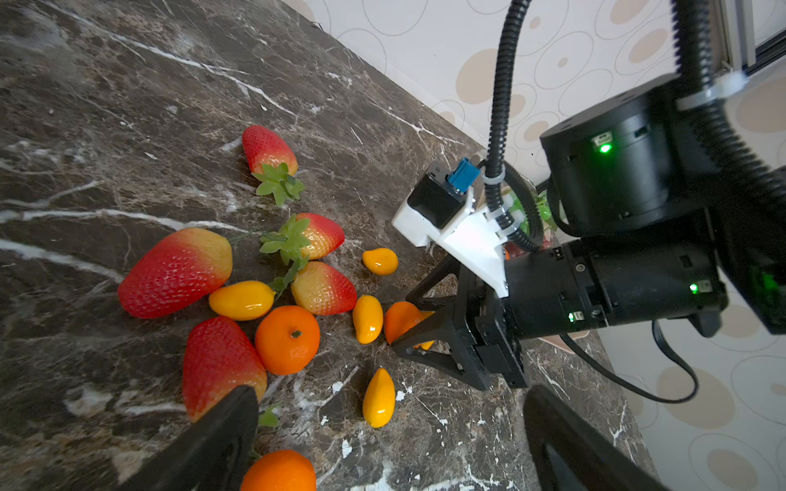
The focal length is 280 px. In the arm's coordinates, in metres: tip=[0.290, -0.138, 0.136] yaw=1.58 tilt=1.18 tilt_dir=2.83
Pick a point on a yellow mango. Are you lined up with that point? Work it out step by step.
Yellow mango: pixel (380, 393)
Where the gripper would land if lowered straight down: (276, 423)
Gap right in the picture ≈ 0.076 m
Gap up in the picture ≈ 0.020 m
Picture right, in the arm's axes = (cos(yaw), sin(yaw)) = (cos(1.58), sin(1.58)) = (-0.009, 1.000)
Picture up, in the arm's axes = (-sin(yaw), cos(yaw)) = (-1.000, -0.009)
Move = gap right · picture right + gap up · picture up = 0.076 · (-0.009, 1.000) + 0.020 · (-1.000, -0.009) = (-0.021, 0.076) m
Goal = tip + move = (0.290, -0.138) + (-0.021, 0.076) = (0.269, -0.062) m
Distance to move = √((-0.021)² + 0.076²) = 0.079 m
Lined up (within 0.02 m)? 0.079 ≥ 0.02, so no
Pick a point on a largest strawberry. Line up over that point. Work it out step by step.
Largest strawberry: pixel (184, 268)
Where the gripper would land if lowered straight down: (276, 423)
Gap right in the picture ≈ -0.072 m
Gap up in the picture ≈ 0.071 m
Picture right, in the arm's axes = (cos(yaw), sin(yaw)) = (cos(1.58), sin(1.58)) = (-0.009, 1.000)
Picture up, in the arm's axes = (-sin(yaw), cos(yaw)) = (-1.000, -0.009)
Move = gap right · picture right + gap up · picture up = -0.072 · (-0.009, 1.000) + 0.071 · (-1.000, -0.009) = (-0.070, -0.073) m
Goal = tip + move = (0.290, -0.138) + (-0.070, -0.073) = (0.220, -0.211) m
Distance to move = √((-0.070)² + (-0.073)²) = 0.101 m
Already lined up (within 0.02 m)? 0.101 ≥ 0.02, so no
